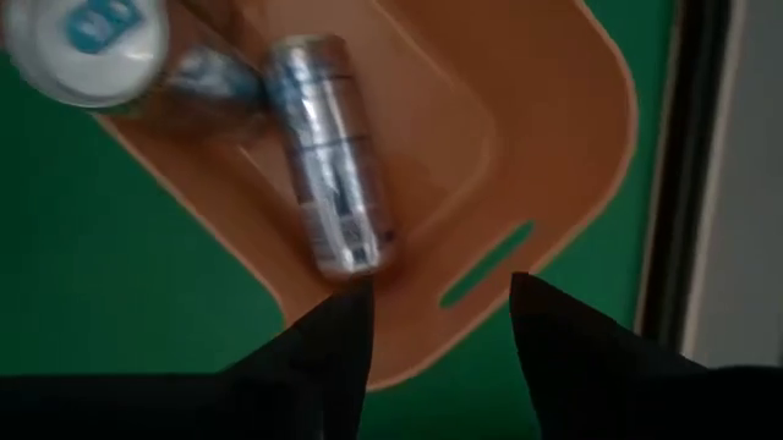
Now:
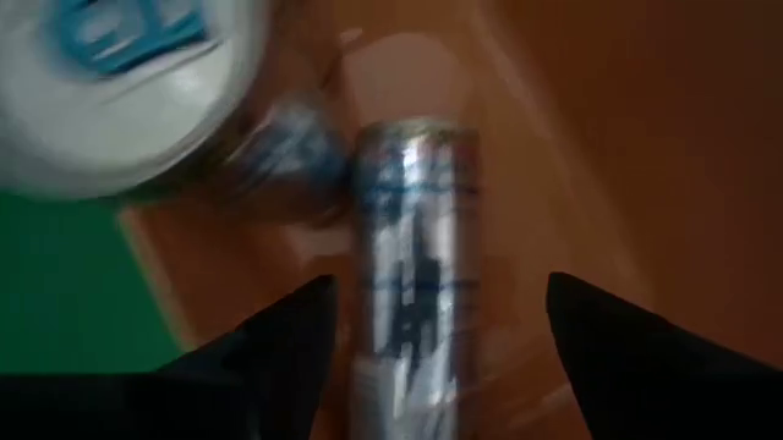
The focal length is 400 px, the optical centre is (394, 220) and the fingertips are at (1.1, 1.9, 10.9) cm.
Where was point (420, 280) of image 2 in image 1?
[325, 141]
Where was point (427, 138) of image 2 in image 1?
[304, 48]
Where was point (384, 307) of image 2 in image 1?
[307, 164]
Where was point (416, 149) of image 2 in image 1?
[297, 57]
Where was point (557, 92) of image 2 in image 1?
out of view
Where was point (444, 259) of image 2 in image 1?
[338, 124]
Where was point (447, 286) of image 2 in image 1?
[344, 142]
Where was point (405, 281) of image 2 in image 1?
[315, 144]
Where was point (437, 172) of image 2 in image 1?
[316, 69]
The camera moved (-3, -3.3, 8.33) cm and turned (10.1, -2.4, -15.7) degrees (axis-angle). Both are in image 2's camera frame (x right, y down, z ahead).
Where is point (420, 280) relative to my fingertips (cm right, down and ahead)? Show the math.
In image 1: (325, 141)
Lens distortion: small
Without the rotation = (325, 141) rotated by (-10.1, 2.4, 15.7) degrees = (357, 199)
Shift in y = 199 - 280 = -81 px
Pixels from centre = 199 - 220 = -21 px
Depth = (focal length * move down - pixels from centre * move ahead) / shift = (400 * (-3.3) - (-21) * 8.33) / (-81) = (-1320 - (-174.93)) / (-81) = -1145.07 / (-81) = 14.1 cm
Right of the camera = (x - centre x) * depth / focal length = (420 - 394) * 14.1 / 400 = 0.9 cm
Down from the camera = (y - centre y) * depth / focal length = (280 - 220) * 14.1 / 400 = 2.1 cm
Offset = (right, down, depth) - fingertips = (0.9, 2.1, 14.1) - (1.1, 1.9, 10.9) = (-0.2, 0.2, 3.2) cm
If I closed now, would that point be between the fingertips? no
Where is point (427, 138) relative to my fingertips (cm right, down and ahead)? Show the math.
In image 1: (304, 48)
Lens distortion: small
Without the rotation = (304, 48) rotated by (-10.1, 2.4, 15.7) degrees = (363, 112)
Shift in x = 363 - 427 = -64 px
Pixels from centre = 363 - 394 = -31 px
Depth = (focal length * move right - pixels from centre * move ahead) / shift = (400 * (-3) - (-31) * 8.33) / (-64) = (-1200 - (-258.23)) / (-64) = -941.77 / (-64) = 14.7 cm
Right of the camera = (x - centre x) * depth / focal length = (427 - 394) * 14.7 / 400 = 1.2 cm
Down from the camera = (y - centre y) * depth / focal length = (138 - 220) * 14.7 / 400 = -3.0 cm
Offset = (right, down, depth) - fingertips = (1.2, -3.0, 14.7) - (1.1, 1.9, 10.9) = (0.1, -4.9, 3.8) cm
If I closed now, would that point be between the fingertips? no
